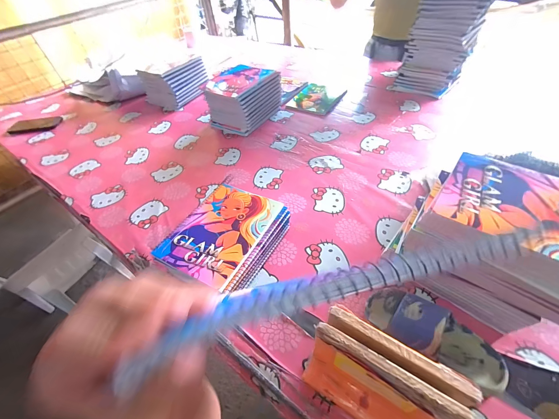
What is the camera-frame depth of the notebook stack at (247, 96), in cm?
82.5
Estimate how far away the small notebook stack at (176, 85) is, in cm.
97.7
